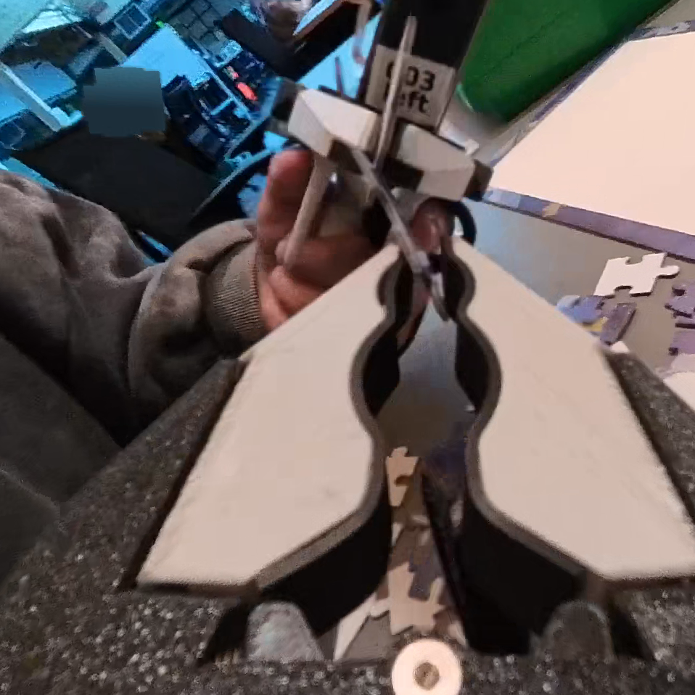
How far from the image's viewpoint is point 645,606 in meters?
0.059

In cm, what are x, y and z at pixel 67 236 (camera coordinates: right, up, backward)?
(-19.8, 8.5, -45.9)

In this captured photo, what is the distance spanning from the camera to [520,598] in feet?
0.237

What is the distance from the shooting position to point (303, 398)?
0.089 metres

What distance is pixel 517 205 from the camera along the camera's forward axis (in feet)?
1.318

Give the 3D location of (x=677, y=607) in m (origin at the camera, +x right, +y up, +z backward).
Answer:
(0.035, -0.027, -0.058)

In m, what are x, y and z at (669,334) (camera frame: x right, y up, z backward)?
(0.143, 0.006, -0.240)

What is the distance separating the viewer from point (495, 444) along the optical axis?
0.258 ft

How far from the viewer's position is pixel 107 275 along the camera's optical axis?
1.498 feet

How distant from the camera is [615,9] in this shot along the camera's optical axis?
18.07 inches

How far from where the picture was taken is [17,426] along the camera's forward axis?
0.375 metres

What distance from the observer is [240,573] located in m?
0.069
